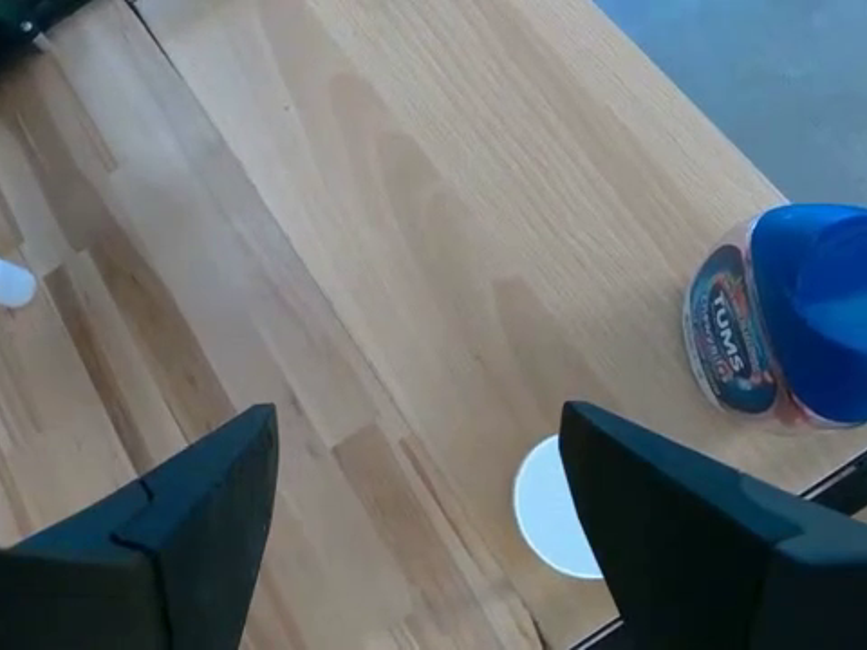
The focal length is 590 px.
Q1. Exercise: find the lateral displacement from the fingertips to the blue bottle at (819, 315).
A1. Right by 11.6 centimetres.

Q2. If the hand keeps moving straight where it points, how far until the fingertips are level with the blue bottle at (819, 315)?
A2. 6.0 centimetres.

